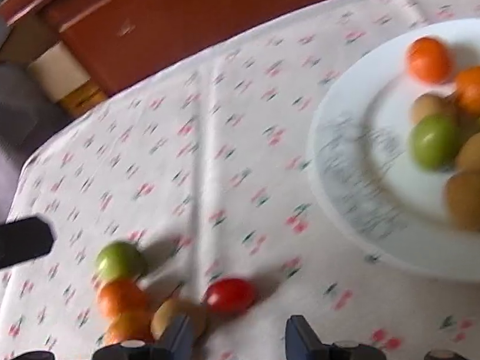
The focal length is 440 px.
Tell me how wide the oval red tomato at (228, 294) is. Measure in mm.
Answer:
around 19 mm
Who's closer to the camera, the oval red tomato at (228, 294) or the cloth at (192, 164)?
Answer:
the oval red tomato
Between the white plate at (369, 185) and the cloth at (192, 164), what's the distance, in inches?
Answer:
around 5.7 in
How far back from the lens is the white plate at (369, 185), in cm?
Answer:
around 23.1 cm
